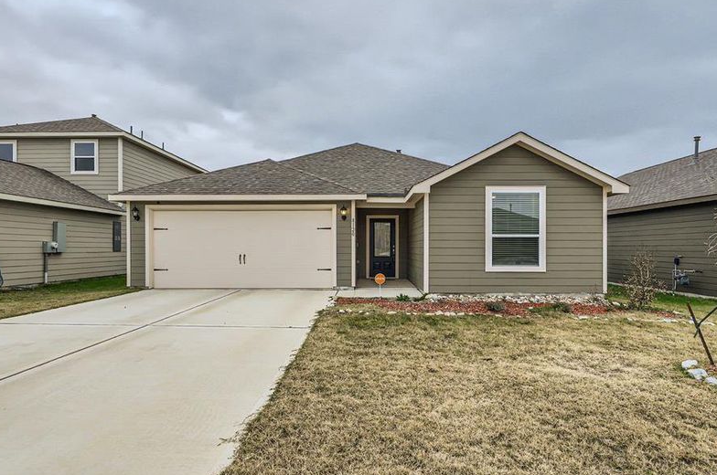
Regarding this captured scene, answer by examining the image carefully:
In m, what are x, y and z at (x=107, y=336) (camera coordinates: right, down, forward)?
(-3.36, 1.33, 4.96)

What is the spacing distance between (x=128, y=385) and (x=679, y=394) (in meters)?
4.84

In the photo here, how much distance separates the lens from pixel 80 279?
39.1ft

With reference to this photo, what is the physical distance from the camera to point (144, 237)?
993 cm

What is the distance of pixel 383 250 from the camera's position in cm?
1204

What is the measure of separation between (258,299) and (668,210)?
35.3 feet

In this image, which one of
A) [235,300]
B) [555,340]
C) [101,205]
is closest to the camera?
[555,340]

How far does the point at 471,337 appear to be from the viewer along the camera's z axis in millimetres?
4943

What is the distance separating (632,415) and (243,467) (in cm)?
279

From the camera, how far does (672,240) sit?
376 inches

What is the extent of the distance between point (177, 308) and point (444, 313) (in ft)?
16.3

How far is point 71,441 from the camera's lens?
2.41 meters

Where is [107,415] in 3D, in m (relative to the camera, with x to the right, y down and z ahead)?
(-1.89, 1.34, 2.79)

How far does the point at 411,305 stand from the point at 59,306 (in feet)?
21.9

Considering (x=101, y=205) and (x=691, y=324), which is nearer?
(x=691, y=324)

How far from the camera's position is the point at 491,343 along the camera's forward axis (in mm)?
4656

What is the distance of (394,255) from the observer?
12010mm

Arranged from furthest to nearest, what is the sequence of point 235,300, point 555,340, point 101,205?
point 101,205 > point 235,300 > point 555,340

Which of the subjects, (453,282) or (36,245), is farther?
(36,245)

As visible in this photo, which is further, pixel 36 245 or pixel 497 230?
pixel 36 245

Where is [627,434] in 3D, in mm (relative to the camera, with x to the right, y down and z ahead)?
(1834, 1340, 2488)

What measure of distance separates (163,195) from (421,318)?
23.3 ft

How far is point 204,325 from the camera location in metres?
5.61
